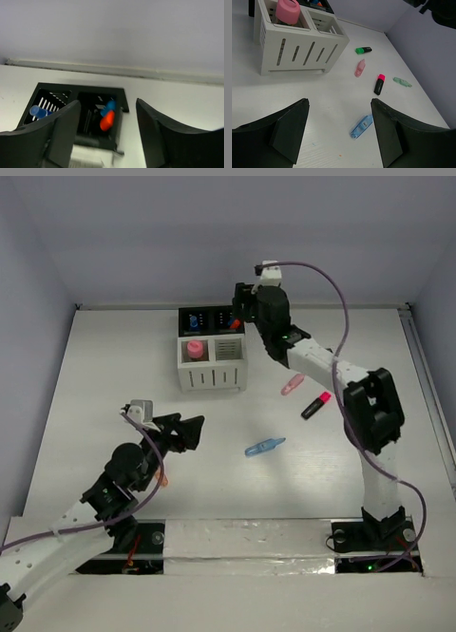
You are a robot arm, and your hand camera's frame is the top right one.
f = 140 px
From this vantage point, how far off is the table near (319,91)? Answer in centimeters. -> approx. 37 centimeters
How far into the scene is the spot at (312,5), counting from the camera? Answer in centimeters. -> approx. 34 centimeters
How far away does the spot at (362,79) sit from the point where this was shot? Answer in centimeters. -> approx. 49 centimeters
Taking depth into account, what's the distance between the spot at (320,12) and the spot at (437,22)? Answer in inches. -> approx. 10 inches
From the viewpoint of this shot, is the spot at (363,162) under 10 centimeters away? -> nope
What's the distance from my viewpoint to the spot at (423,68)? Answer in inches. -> approx. 30 inches
